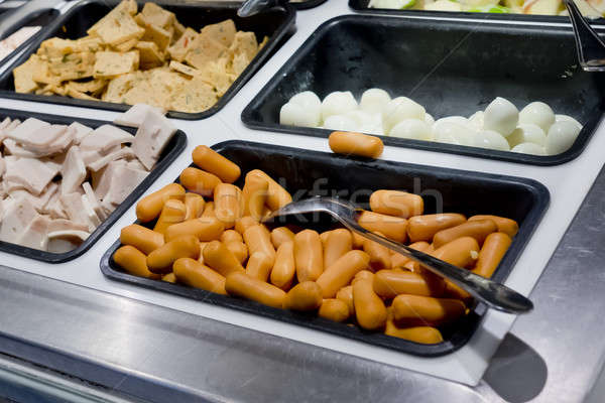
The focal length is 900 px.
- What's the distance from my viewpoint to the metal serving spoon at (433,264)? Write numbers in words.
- twenty-six inches
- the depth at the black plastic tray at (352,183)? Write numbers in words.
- thirty-three inches
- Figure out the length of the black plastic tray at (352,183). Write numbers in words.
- fifteen inches
